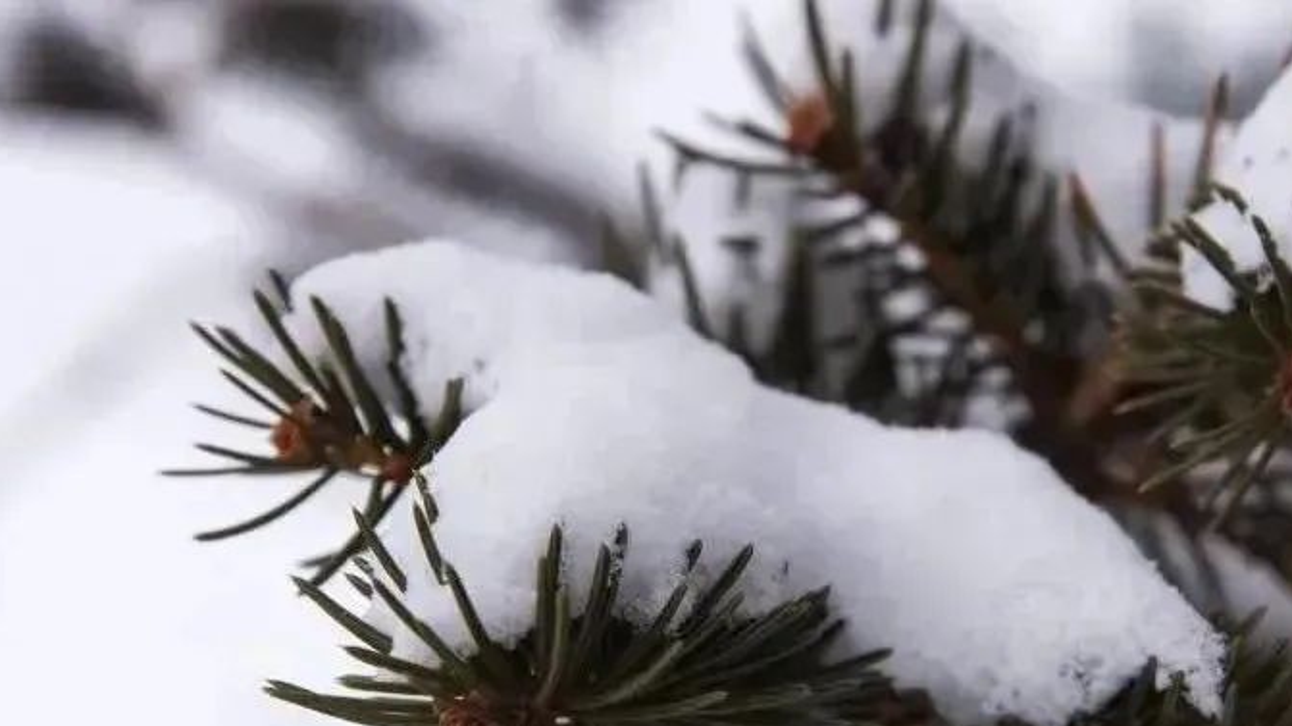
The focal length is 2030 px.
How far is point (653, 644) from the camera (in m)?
0.19
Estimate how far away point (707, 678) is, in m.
0.20
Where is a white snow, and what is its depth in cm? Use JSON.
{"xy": [757, 482], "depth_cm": 21.7}
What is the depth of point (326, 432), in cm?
22.4
